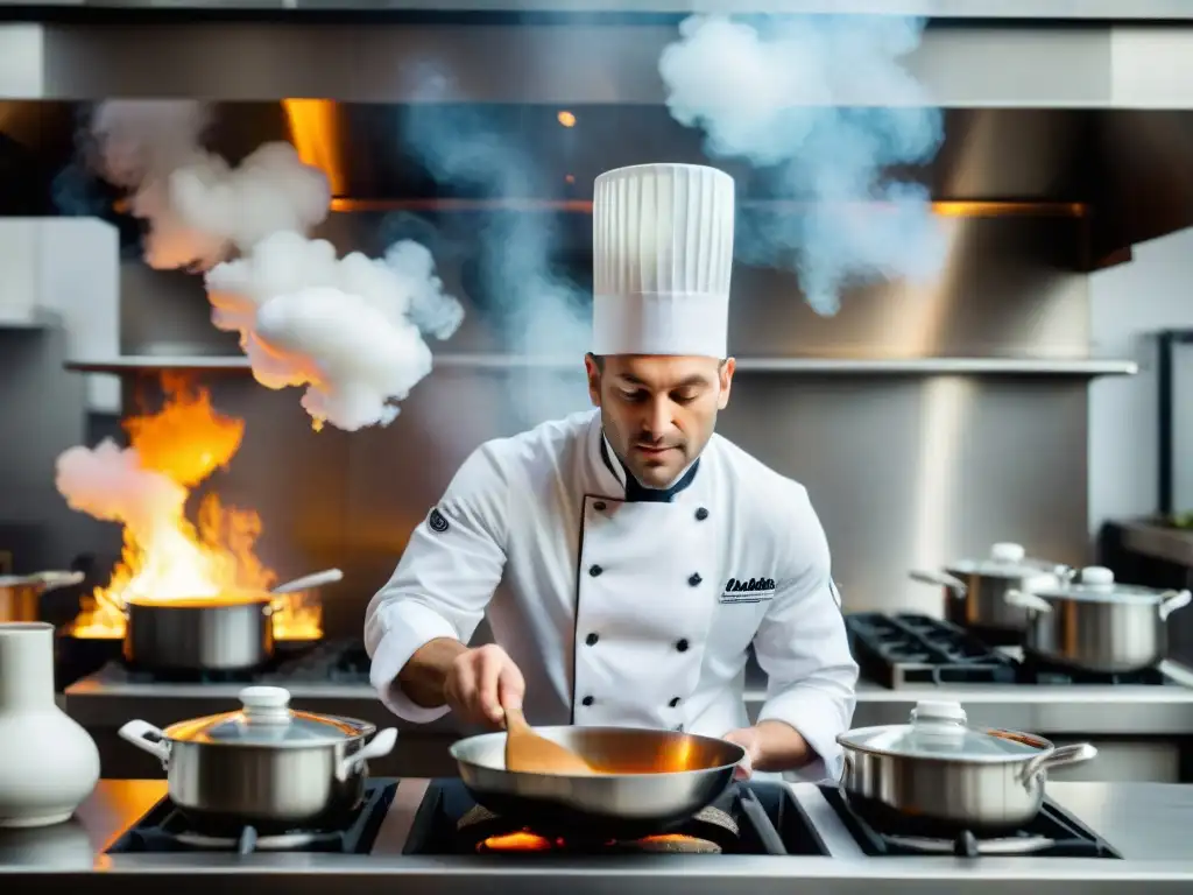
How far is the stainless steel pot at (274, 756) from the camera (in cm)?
136.2
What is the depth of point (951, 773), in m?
1.371
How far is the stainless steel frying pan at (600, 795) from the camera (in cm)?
130.7
